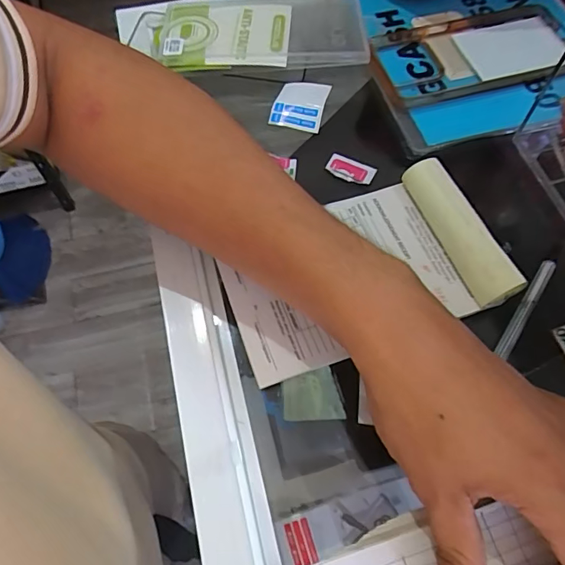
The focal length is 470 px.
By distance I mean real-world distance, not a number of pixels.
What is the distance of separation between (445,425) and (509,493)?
0.116 feet

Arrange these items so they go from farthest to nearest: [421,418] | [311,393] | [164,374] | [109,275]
[109,275]
[164,374]
[311,393]
[421,418]

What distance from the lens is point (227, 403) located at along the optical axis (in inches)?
10.71

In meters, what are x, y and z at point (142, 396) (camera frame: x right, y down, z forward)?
(-0.401, 0.327, 1.331)

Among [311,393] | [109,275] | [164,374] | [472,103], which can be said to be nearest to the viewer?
[472,103]

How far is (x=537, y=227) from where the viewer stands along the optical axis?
1.458 ft

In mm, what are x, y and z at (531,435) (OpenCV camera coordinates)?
(104, 64, 194)

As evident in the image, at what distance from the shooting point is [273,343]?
0.923 ft

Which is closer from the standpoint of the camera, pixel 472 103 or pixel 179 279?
pixel 179 279

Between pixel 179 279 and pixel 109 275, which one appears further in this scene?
pixel 109 275

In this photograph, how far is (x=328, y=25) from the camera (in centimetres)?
42.5

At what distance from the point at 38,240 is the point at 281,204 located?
1503 millimetres

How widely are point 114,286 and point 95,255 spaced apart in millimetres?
132

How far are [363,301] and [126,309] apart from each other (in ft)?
4.32

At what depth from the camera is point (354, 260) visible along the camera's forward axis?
0.22 metres

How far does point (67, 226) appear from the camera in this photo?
154.0 cm

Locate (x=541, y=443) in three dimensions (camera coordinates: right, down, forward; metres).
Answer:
(0.107, 0.066, 0.192)

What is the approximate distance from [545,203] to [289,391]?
0.48 m

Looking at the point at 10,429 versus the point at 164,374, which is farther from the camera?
the point at 164,374

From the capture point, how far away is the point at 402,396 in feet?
0.69

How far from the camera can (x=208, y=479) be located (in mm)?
250

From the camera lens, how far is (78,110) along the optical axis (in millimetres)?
236

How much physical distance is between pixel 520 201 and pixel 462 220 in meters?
0.16
